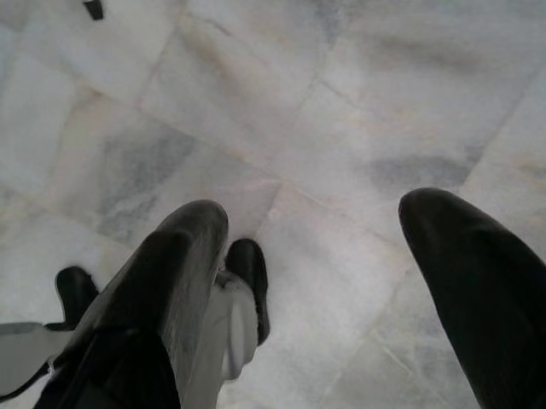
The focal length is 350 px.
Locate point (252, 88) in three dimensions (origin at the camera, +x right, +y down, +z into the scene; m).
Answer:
(-0.038, -0.207, 0.641)

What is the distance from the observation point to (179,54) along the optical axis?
25.78 inches

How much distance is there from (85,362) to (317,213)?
1.852 ft

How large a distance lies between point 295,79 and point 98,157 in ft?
1.345

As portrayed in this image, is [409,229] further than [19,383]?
No

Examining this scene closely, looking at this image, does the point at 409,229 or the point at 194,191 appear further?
the point at 194,191

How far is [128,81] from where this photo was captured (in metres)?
0.669

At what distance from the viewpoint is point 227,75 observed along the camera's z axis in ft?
2.117

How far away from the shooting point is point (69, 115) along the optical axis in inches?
27.01

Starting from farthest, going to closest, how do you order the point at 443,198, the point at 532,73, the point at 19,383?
the point at 532,73 → the point at 19,383 → the point at 443,198

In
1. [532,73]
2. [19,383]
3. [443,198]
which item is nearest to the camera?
[443,198]

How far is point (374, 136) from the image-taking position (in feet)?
2.051

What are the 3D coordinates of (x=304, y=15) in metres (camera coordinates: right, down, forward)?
(0.056, -0.331, 0.621)

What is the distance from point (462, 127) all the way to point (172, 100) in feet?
1.738

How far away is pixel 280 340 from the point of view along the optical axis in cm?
66.2

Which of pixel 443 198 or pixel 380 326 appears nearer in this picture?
pixel 443 198

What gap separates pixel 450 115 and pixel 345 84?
0.190m

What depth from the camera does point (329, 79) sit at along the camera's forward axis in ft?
2.050

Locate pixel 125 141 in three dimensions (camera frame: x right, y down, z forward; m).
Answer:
(-0.287, -0.115, 0.674)

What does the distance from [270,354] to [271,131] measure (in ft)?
1.386

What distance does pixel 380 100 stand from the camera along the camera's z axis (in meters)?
0.618

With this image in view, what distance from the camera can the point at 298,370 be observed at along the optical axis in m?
0.660
